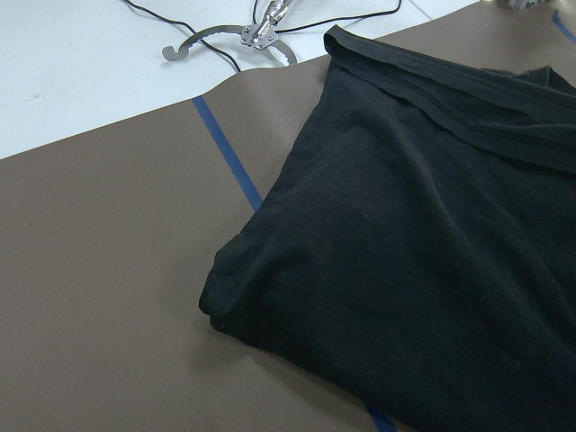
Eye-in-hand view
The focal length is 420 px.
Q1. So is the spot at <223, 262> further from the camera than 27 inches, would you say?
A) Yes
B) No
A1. B)

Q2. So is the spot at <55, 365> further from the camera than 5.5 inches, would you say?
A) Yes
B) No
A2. A)

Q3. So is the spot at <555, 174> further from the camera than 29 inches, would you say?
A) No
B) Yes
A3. A)

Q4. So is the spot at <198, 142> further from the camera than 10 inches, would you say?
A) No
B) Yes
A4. B)

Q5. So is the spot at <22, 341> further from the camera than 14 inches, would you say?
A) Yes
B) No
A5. B)

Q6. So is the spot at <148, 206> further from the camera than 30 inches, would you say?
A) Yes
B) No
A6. B)

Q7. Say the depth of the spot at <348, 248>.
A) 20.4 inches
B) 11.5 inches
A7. B)

